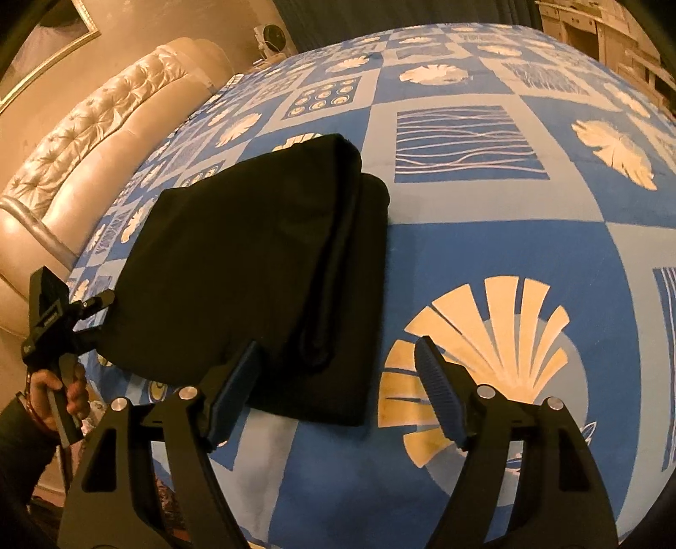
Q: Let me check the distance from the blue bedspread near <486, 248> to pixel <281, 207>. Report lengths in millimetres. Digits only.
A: 140
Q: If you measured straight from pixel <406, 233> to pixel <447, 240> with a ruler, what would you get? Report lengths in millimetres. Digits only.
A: 31
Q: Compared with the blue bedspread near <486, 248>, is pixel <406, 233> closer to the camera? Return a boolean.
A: false
